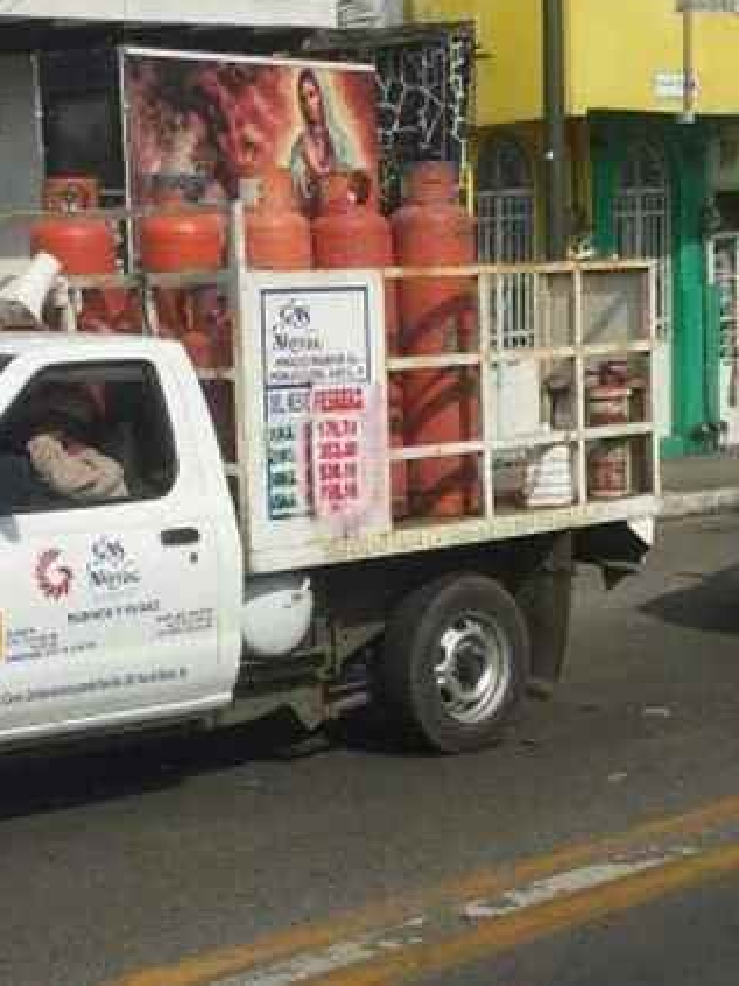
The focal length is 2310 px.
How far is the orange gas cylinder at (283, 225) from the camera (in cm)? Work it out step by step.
Edges: (278, 168), (278, 269)
Physical span ~ 36.5 cm
Span in pixels = 269 - 168 = 101 px
Distance from the camera = focal length * physical span / span in pixels = 2310 * 36.5 / 101 = 834.8 cm
